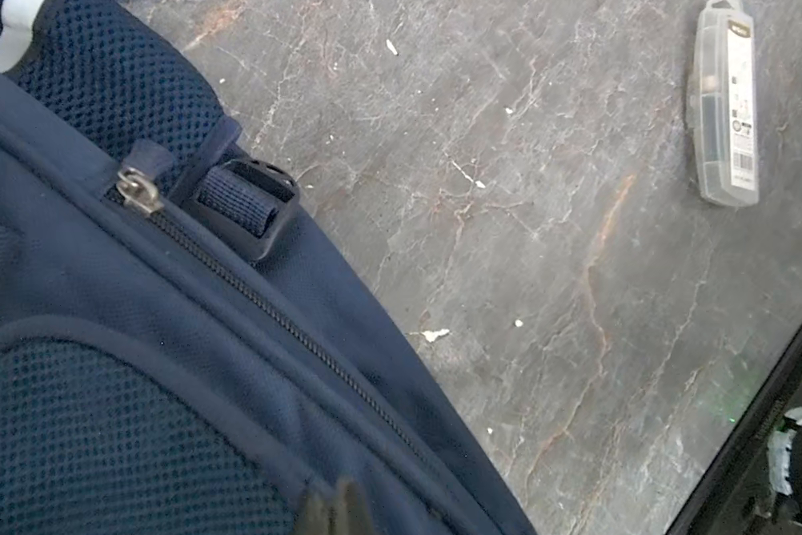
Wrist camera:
[request] If you guide a person facing the camera toward the silver zip slider located at (x=138, y=188) by clock directions, with 12 straight ahead, is it closer to 3 o'clock or 9 o'clock?
[reply] 3 o'clock
[request] If the image were cropped to keep only x >= width / 2, would the silver zip slider located at (x=138, y=188) be cut out?
[reply] yes
